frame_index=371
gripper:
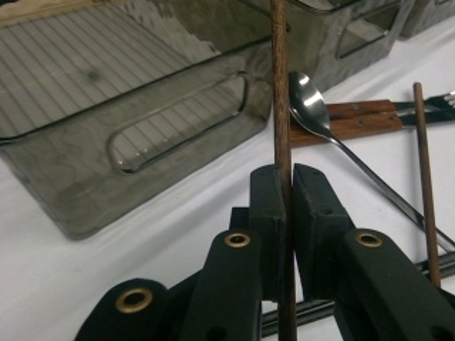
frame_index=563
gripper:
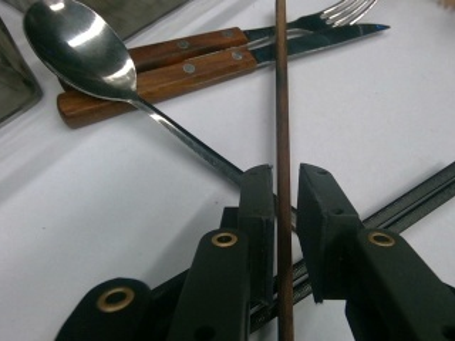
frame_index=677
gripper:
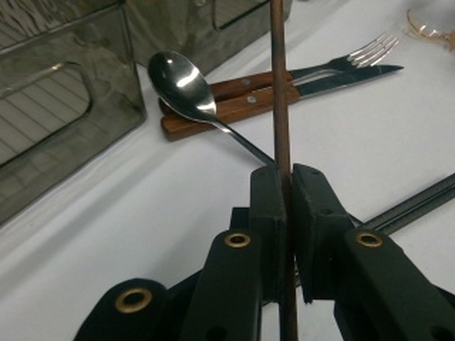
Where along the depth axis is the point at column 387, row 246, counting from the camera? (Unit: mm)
around 61 millimetres

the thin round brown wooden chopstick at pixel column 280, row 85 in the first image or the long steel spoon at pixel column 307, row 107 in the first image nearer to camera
the thin round brown wooden chopstick

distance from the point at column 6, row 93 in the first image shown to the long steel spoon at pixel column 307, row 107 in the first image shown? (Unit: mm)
around 221 millimetres

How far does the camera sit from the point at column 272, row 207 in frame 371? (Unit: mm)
around 77 millimetres

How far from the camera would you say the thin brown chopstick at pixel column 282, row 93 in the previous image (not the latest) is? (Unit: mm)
around 159 millimetres

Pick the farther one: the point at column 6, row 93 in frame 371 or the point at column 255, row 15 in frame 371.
the point at column 6, row 93 in frame 371

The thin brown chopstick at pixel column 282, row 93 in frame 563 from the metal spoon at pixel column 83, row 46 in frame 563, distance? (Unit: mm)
around 93 millimetres

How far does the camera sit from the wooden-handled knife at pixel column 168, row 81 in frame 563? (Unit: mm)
around 154 millimetres

